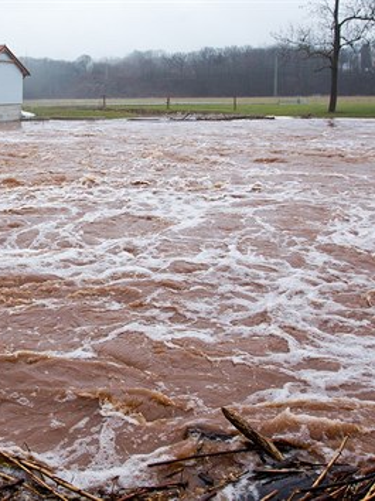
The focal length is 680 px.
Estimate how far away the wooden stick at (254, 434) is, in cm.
373.0
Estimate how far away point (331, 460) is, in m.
3.400
